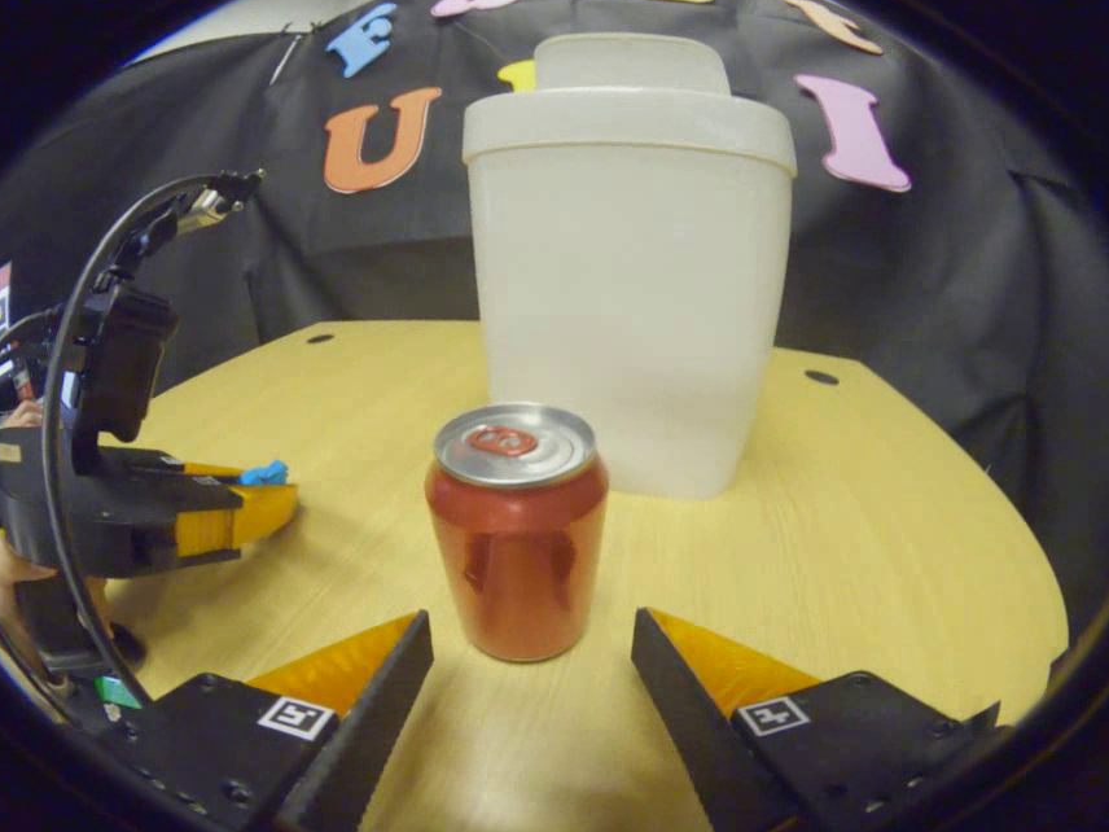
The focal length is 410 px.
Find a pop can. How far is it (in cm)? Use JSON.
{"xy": [516, 530], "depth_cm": 12.2}
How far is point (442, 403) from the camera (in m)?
0.41
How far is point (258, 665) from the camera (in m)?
0.15
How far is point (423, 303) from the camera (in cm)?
78.8
